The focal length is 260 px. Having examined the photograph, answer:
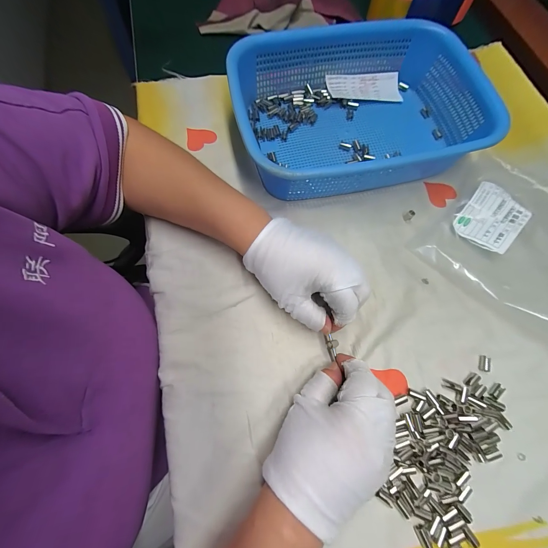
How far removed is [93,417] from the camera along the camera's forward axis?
19.4 cm

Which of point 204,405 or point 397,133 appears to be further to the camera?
point 397,133

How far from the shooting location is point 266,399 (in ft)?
0.807

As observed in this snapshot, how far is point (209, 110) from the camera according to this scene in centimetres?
37.1

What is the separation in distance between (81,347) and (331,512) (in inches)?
7.94

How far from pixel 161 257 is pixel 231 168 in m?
0.144

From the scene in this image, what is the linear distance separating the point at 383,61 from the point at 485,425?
44.7 cm

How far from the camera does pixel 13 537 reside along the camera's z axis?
0.484 feet

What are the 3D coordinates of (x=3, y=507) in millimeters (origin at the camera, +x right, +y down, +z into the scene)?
(-150, 130, 149)

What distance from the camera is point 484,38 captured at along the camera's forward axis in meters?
0.424

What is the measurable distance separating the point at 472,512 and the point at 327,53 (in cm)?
50.8

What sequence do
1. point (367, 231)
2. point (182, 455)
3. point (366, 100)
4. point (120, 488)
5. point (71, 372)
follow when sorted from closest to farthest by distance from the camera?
point (71, 372) < point (120, 488) < point (182, 455) < point (367, 231) < point (366, 100)

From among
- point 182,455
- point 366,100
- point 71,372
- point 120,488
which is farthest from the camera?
point 366,100

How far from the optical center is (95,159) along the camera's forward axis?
225mm

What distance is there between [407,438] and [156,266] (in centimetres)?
29.6

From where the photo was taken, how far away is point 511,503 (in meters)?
0.228

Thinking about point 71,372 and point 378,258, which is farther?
point 378,258

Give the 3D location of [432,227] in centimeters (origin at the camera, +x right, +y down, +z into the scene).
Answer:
(18.8, -5.6, 31.2)

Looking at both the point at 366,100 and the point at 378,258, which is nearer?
the point at 378,258

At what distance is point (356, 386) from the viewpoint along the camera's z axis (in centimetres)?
20.2

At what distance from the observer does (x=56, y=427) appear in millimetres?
169

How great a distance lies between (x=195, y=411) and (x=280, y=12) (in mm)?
559

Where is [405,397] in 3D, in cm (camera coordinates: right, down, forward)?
(12.4, 11.6, 25.1)
